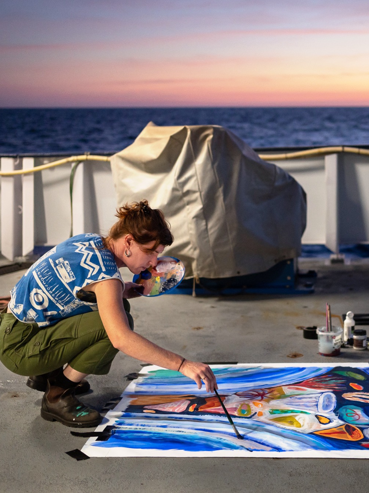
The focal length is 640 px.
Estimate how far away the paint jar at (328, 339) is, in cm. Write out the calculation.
Endpoints: (324, 326), (324, 355)
True span ≈ 17.9 cm
Apparent span = 355 − 326 = 29 px
Depth = focal length × true span ÷ apparent span = 640 × 17.9 ÷ 29 = 395.0 cm
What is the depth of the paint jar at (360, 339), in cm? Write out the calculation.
Endpoints: (360, 329), (360, 350)
True span ≈ 13.3 cm
Apparent span = 350 − 329 = 21 px
Depth = focal length × true span ÷ apparent span = 640 × 13.3 ÷ 21 = 405.3 cm
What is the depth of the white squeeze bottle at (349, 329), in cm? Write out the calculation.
Endpoints: (350, 311), (347, 344)
True span ≈ 21.8 cm
Apparent span = √((350 − 347)² + (344 − 311)²) = 33 px
Depth = focal length × true span ÷ apparent span = 640 × 21.8 ÷ 33 = 422.8 cm
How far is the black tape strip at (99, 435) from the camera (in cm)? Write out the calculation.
Endpoints: (71, 434), (114, 426)
True span ≈ 20.1 cm
Apparent span = √((114 − 71)² + (434 − 426)²) = 44 px
Depth = focal length × true span ÷ apparent span = 640 × 20.1 ÷ 44 = 292.4 cm
